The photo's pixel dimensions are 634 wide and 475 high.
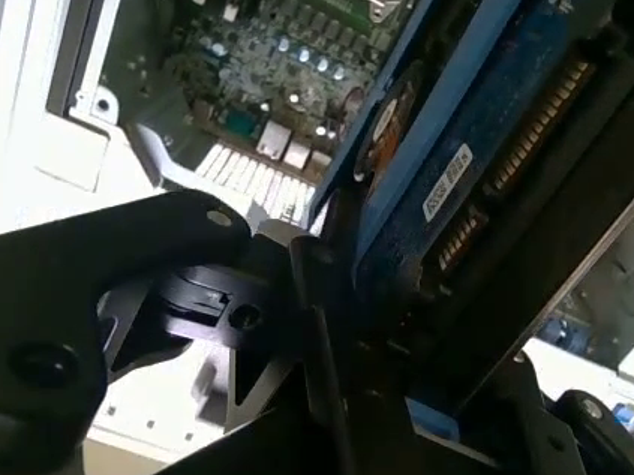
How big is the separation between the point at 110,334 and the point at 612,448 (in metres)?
0.09

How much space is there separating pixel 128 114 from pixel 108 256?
23.6cm

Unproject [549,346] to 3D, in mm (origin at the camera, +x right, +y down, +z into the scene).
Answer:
(134, 63, 328)

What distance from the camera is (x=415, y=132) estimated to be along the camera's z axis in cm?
13.1

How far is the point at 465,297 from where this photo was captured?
100 mm

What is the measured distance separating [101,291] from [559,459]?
2.89 inches

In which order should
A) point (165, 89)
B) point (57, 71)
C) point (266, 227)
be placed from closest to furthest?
point (266, 227) → point (57, 71) → point (165, 89)

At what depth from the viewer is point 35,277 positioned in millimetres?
81

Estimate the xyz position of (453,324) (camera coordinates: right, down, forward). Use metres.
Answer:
(0.024, 0.015, 0.102)

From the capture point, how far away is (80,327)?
7.7 centimetres

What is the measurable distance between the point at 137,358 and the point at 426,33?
0.381ft

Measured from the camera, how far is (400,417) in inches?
3.23

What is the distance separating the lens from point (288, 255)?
4.75 inches

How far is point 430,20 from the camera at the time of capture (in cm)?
16.5

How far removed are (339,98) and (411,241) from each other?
33.7 cm

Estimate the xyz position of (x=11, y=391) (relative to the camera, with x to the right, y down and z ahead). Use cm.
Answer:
(-3.2, 1.6, 6.5)

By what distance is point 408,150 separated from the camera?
13.1 cm

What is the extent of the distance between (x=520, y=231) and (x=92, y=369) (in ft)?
0.21

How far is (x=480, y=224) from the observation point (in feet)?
0.32

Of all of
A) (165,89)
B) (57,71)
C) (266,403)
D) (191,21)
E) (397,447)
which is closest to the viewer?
(397,447)

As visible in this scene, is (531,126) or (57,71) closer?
(531,126)

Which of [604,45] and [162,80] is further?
[162,80]

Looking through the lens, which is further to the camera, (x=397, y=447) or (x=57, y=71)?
(x=57, y=71)
